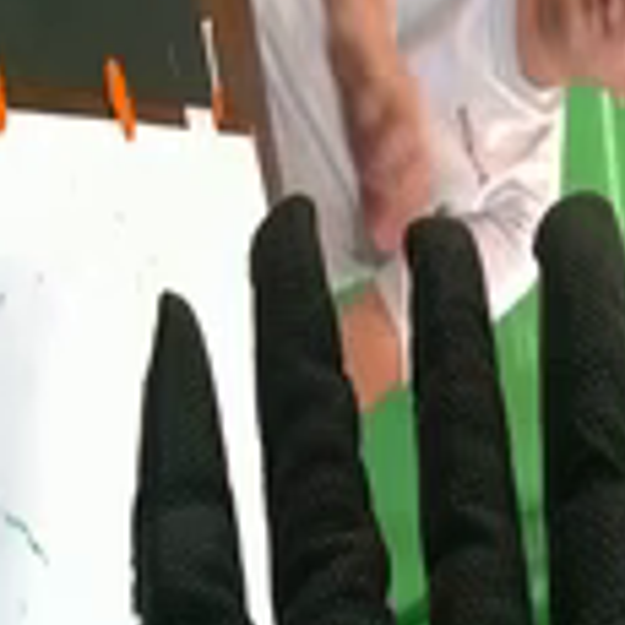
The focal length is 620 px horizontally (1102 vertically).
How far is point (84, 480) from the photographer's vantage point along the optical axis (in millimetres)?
214

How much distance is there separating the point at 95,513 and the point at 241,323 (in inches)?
6.66

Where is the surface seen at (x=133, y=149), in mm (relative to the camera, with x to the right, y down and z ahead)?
(-75, -38, 283)

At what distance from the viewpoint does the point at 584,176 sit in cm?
119.5

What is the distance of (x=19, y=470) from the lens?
0.188 metres

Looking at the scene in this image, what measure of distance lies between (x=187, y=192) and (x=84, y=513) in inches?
5.51

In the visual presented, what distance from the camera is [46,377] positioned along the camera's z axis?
206 millimetres

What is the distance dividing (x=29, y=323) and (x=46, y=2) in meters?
0.073

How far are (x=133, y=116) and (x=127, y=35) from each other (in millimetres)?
24

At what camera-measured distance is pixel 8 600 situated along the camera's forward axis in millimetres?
176

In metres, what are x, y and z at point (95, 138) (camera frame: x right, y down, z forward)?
(-0.082, -0.037, 0.255)

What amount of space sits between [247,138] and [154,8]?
12.2 centimetres

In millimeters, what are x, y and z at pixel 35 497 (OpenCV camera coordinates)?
(-81, 31, 193)

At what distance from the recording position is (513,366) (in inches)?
47.35

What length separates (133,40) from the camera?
29.8 centimetres

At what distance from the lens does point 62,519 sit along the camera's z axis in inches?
7.92

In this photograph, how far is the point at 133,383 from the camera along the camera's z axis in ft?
0.828
